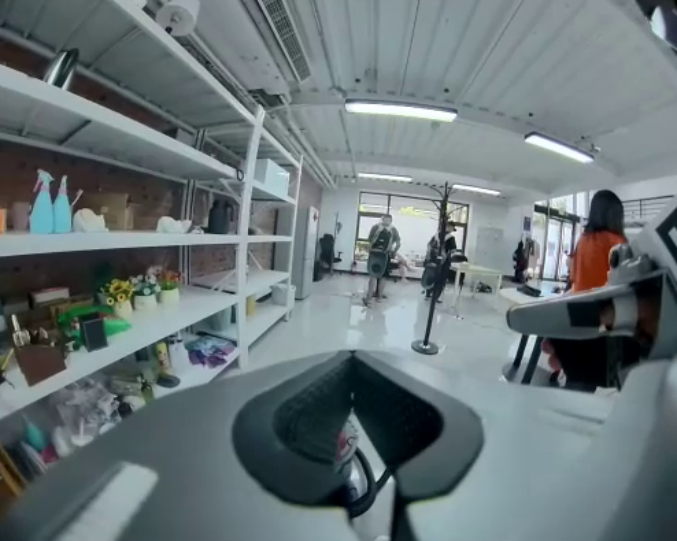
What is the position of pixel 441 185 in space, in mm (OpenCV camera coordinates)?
(2650, -2187, 4678)

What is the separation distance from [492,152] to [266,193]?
12.547 ft

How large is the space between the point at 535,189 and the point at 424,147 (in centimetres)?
308.9

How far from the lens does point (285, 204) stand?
3.162 meters

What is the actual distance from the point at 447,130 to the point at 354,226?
3.212m

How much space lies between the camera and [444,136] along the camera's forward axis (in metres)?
2.694

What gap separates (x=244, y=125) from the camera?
1.296 metres

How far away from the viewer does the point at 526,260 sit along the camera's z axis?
4583 mm

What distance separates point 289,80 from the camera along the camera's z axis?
5.248ft

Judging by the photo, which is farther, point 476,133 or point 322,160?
point 322,160

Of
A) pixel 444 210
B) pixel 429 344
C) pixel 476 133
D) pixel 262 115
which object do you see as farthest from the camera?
pixel 476 133

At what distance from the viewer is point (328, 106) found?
6.800 feet

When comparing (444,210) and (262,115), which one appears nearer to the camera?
(262,115)

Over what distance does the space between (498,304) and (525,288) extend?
9.760 ft

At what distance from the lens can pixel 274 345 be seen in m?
1.906

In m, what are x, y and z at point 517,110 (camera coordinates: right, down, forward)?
(2.166, -1.961, 1.578)

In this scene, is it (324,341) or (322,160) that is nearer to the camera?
(324,341)

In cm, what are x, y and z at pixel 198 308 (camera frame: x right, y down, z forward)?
(-81.2, 22.8, 108.7)

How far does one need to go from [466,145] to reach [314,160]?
2.851 m

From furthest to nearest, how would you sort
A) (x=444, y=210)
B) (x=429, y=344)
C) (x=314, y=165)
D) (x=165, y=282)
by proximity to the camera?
(x=314, y=165) > (x=429, y=344) > (x=444, y=210) > (x=165, y=282)

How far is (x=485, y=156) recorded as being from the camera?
3.010 m

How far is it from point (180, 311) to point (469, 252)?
5.883 metres

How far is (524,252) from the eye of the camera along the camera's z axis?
4566mm
